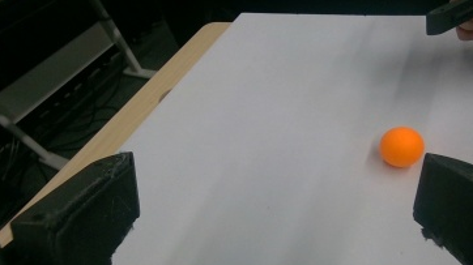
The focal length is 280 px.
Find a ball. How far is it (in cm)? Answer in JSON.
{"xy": [403, 146], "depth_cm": 27.1}
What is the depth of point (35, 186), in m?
1.355
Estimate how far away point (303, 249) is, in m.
0.261
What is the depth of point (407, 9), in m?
0.492
